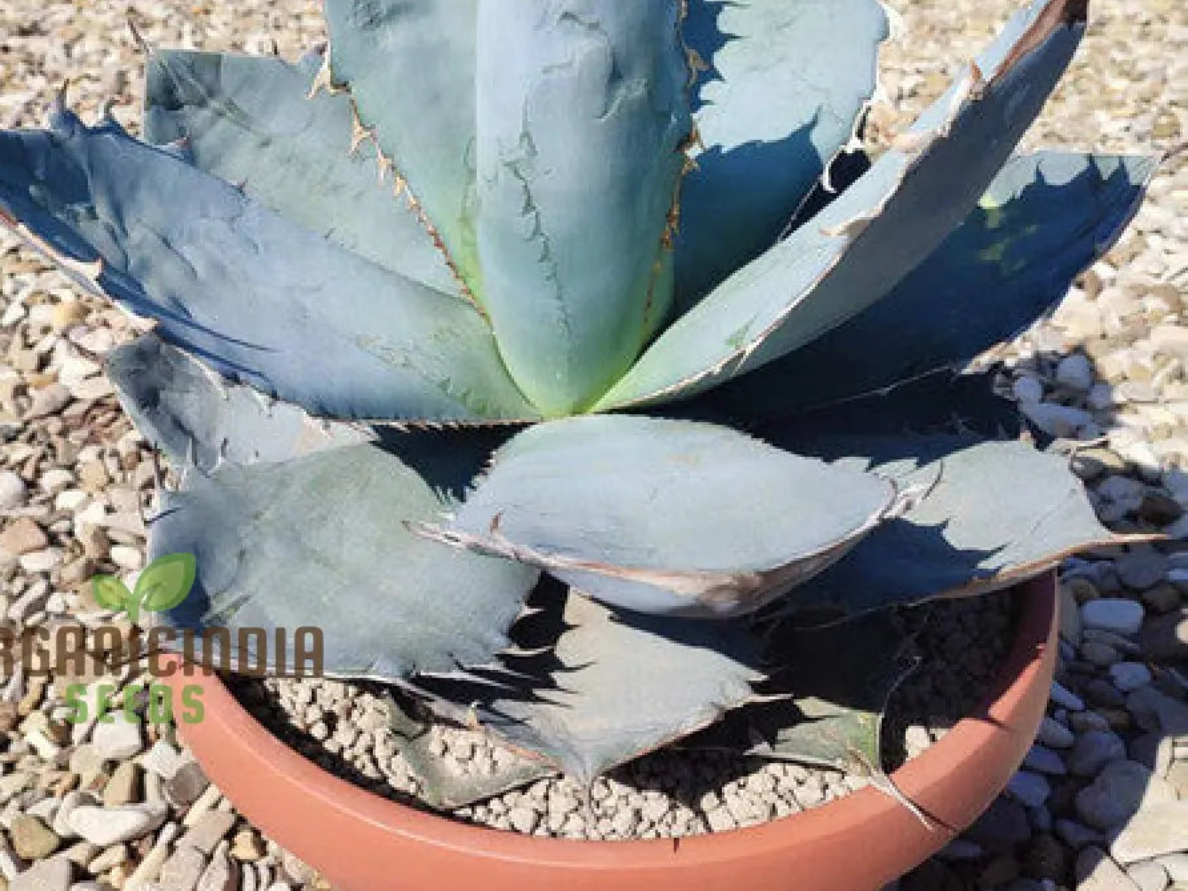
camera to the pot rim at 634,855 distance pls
973 mm from the camera.
